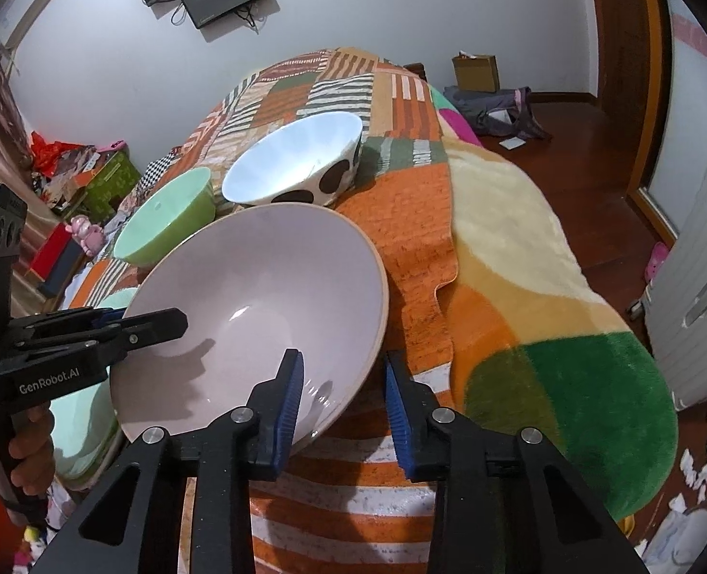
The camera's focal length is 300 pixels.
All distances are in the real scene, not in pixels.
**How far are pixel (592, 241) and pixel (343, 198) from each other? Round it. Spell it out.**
one hundred three centimetres

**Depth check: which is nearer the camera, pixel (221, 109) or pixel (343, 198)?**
pixel (343, 198)

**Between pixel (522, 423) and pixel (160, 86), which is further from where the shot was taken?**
pixel (160, 86)

